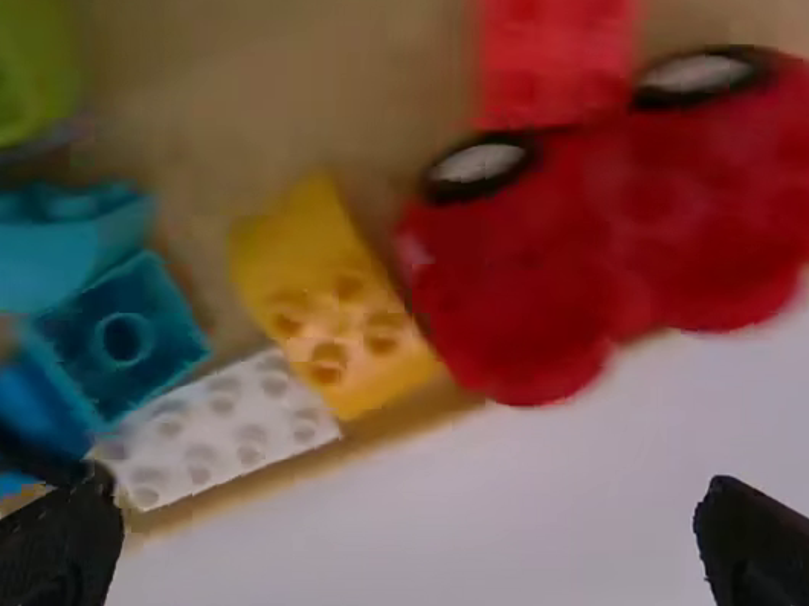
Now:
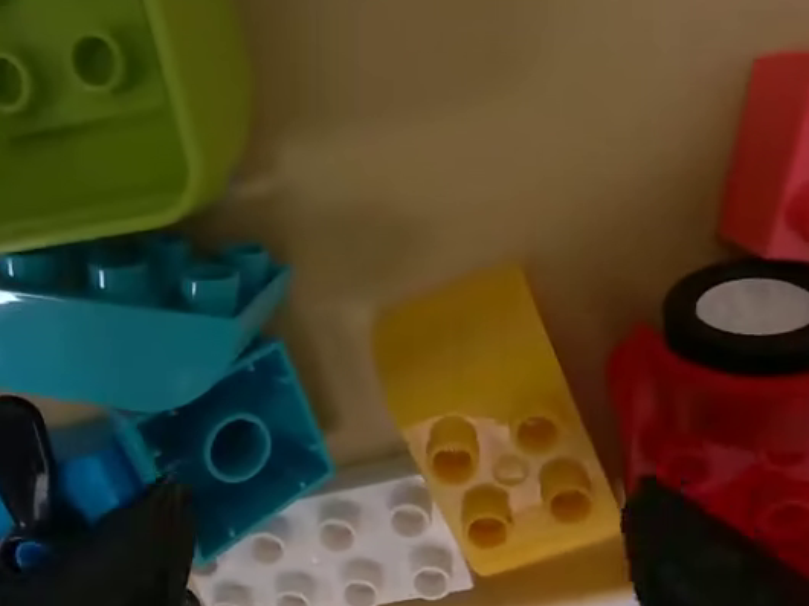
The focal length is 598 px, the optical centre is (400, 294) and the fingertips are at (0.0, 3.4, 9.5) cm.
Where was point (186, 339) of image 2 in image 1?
[54, 249]
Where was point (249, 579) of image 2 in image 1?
[160, 460]
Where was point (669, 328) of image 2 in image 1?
[426, 190]
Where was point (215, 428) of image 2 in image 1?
[103, 324]
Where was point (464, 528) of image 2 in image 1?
[316, 380]
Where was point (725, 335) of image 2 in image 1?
[458, 184]
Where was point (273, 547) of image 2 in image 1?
[174, 428]
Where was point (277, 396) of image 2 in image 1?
[149, 298]
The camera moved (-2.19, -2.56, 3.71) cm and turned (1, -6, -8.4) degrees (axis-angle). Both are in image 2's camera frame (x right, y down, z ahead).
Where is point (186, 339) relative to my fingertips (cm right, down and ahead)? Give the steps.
Same point in image 1: (54, 249)
Lens distortion: small
Without the rotation = (54, 249) rotated by (-1, 6, 8.4) degrees = (142, 219)
Shift in y = 219 − 339 = -120 px
Pixels from centre = 219 − 294 = -75 px
Depth = (focal length × move down − pixels from centre × move ahead) ÷ shift = (598 × (-2.56) − (-75) × 3.71) ÷ (-120) = (-1530.88 − (-278.25)) ÷ (-120) = -1252.63 ÷ (-120) = 10.4 cm
Right of the camera = (x − centre x) × depth ÷ focal length = (186 − 400) × 10.4 ÷ 598 = -3.7 cm
Down from the camera = (y − centre y) × depth ÷ focal length = (339 − 294) × 10.4 ÷ 598 = 0.8 cm
Offset = (right, down, depth) − fingertips = (-3.7, 0.8, 10.4) − (0.0, 3.4, 9.5) = (-3.7, -2.6, 0.9) cm
If I closed now, would that point be between the fingertips? no
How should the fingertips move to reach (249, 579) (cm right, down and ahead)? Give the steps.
Same point in image 1: (160, 460)
Lens distortion: small
Without the rotation = (160, 460) rotated by (-1, 6, 8.4) degrees = (208, 434)
Shift in y = 434 − 579 = -145 px
Pixels from centre = 434 − 294 = 140 px
Depth = (focal length × move down − pixels from centre × move ahead) ÷ shift = (598 × (-2.56) − 140 × 3.71) ÷ (-145) = (-1530.88 − 519.4) ÷ (-145) = -2050.28 ÷ (-145) = 14.1 cm
Right of the camera = (x − centre x) × depth ÷ focal length = (249 − 400) × 14.1 ÷ 598 = -3.6 cm
Down from the camera = (y − centre y) × depth ÷ focal length = (579 − 294) × 14.1 ÷ 598 = 6.7 cm
Offset = (right, down, depth) − fingertips = (-3.6, 6.7, 14.1) − (0.0, 3.4, 9.5) = (-3.6, 3.3, 4.6) cm
If I closed now, would that point be between the fingertips? no
